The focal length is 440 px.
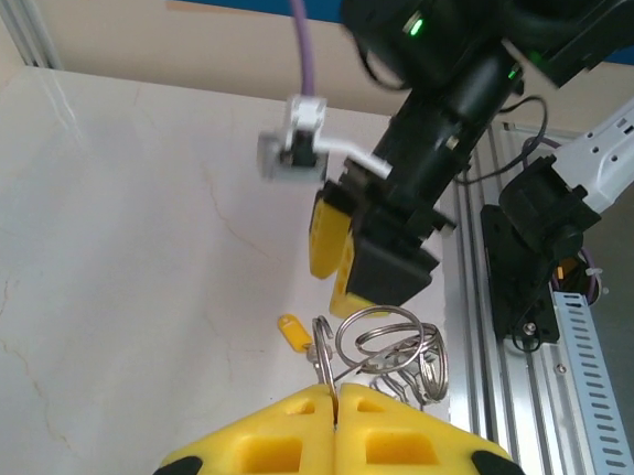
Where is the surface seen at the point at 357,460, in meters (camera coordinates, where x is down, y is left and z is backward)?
(0.033, -0.006, -0.063)

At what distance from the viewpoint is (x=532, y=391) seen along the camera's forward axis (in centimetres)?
43.4

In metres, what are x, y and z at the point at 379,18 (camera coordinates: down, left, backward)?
(-0.110, -0.032, -0.219)

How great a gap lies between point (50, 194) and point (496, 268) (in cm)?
57.4

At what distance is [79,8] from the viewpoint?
70.0 centimetres

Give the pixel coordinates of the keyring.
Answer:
[383,336]

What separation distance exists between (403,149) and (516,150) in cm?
49.9

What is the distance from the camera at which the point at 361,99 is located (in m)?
0.737

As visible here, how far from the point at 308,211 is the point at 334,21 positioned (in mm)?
299

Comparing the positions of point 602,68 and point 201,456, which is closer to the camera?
point 201,456

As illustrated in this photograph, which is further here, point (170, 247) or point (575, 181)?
point (170, 247)

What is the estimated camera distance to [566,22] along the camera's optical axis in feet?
0.739

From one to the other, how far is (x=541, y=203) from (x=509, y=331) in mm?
146

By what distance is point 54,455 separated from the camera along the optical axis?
0.376m

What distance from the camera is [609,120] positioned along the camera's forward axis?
15.61 inches

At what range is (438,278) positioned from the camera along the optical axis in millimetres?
518

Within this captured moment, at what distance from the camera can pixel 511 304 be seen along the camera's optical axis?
486 millimetres

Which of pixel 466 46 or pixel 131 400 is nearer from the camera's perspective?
pixel 466 46
